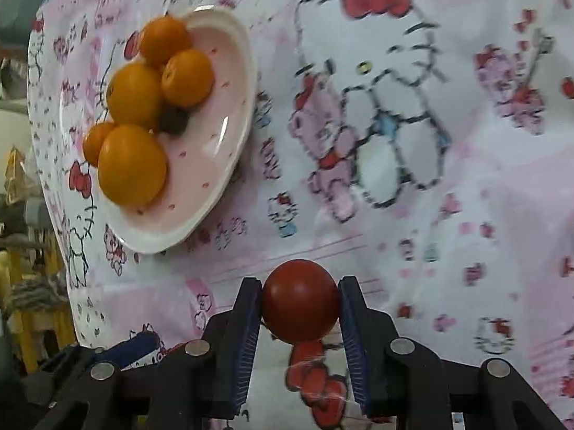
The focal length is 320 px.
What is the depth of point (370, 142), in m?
0.15
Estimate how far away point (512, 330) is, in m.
0.11
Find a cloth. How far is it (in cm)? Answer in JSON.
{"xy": [491, 125], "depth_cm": 13.6}
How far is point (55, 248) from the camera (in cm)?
114.9
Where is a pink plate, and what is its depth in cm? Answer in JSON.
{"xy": [203, 156], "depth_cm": 22.7}
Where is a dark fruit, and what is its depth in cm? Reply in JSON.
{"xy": [299, 309], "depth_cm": 11.1}
